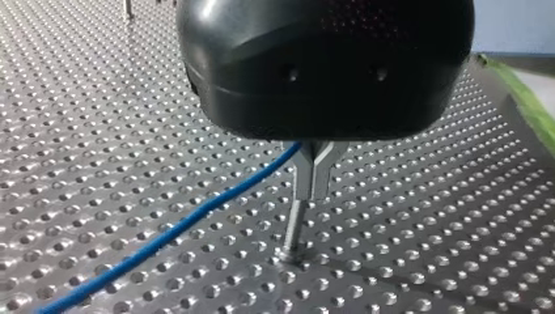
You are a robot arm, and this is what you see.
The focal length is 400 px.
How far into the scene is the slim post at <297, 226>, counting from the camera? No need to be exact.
0.23 m.
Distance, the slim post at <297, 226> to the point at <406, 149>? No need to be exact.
0.19 m.
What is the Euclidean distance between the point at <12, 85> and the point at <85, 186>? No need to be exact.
0.18 m.
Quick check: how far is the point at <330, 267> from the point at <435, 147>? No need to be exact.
0.21 m.
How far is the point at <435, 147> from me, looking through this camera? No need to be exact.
0.40 m.
